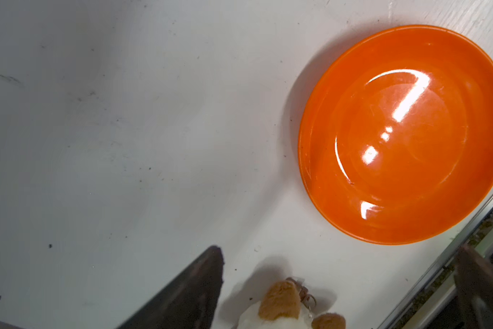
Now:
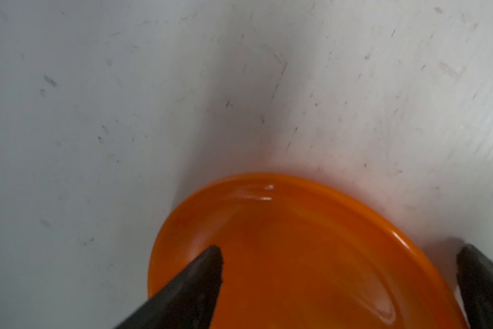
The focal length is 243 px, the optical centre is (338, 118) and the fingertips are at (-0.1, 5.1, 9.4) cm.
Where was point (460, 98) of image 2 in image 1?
out of view
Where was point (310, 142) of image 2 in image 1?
[344, 1]
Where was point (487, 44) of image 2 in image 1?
out of view
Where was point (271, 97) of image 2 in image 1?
out of view
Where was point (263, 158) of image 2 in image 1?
[307, 12]
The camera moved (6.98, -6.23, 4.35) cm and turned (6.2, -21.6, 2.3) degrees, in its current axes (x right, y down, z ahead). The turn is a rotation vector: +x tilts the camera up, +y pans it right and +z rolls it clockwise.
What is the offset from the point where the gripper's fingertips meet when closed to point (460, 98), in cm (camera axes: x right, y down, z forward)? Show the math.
Same point in image 1: out of view, so can't triangulate
Depth ≈ 8.5 cm
Right of the camera = (x - centre x) * depth / focal length = (460 - 338) * 8.5 / 243 = 4.3 cm
Down from the camera = (y - centre y) * depth / focal length = (98 - 118) * 8.5 / 243 = -0.7 cm
Offset = (right, down, depth) - fingertips = (4.3, -0.7, 8.5) - (-0.1, 5.1, 9.4) = (4.4, -5.8, -0.9) cm
Between the fingers? no
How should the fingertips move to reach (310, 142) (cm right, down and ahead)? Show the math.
Same point in image 1: (344, 1)
Lens distortion: small
Corrected for the turn = (344, 1) rotated by (-6.2, 21.6, -2.3) degrees = (434, 22)
Parallax in x = 434 - 310 = 124 px
Pixels from centre = 434 - 338 = 96 px
Depth = (focal length * move right - pixels from centre * move ahead) / parallax = (243 * 6.98 - 96 * 4.35) / 124 = (1696.14 - 417.6) / 124 = 1278.54 / 124 = 10.3 cm
Right of the camera = (x - centre x) * depth / focal length = (310 - 338) * 10.3 / 243 = -1.2 cm
Down from the camera = (y - centre y) * depth / focal length = (142 - 118) * 10.3 / 243 = 1.0 cm
Offset = (right, down, depth) - fingertips = (-1.2, 1.0, 10.3) - (-0.1, 5.1, 9.4) = (-1.1, -4.1, 0.9) cm
Between the fingers? no
